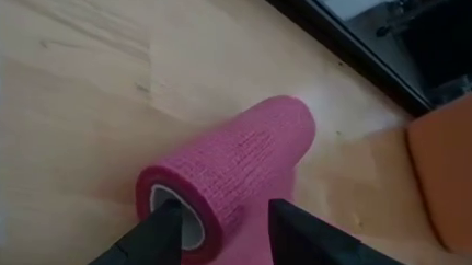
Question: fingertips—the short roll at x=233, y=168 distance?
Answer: 2.0 cm

